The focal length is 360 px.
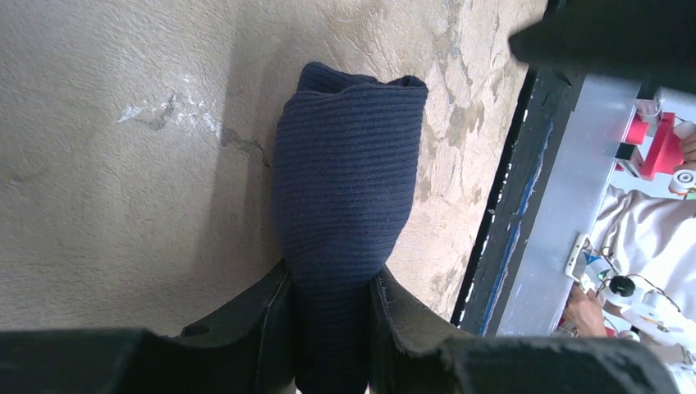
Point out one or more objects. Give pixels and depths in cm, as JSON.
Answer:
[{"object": "tabletop", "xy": [124, 164], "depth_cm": 9.5}]

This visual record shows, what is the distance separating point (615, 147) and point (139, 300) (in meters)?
0.768

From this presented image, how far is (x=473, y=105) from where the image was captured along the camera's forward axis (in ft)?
0.752

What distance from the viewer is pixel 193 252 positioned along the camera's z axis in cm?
11.7

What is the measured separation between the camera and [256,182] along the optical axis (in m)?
0.128

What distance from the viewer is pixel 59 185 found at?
3.40 inches

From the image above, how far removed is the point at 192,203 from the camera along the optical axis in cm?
11.2

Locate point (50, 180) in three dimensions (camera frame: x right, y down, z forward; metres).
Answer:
(-0.073, -0.004, 0.085)

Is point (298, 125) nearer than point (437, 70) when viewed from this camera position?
Yes

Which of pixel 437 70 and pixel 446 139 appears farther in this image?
pixel 446 139

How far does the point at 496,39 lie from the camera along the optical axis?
0.227m

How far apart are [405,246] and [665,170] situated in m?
0.979

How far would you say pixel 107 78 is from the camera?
0.286 ft

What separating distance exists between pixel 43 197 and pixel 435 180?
18.7 centimetres

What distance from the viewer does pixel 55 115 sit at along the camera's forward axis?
8.2 centimetres

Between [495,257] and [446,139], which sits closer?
[446,139]

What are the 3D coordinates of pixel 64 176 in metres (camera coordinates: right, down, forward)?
(-0.071, -0.005, 0.087)

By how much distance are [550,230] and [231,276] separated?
0.439m
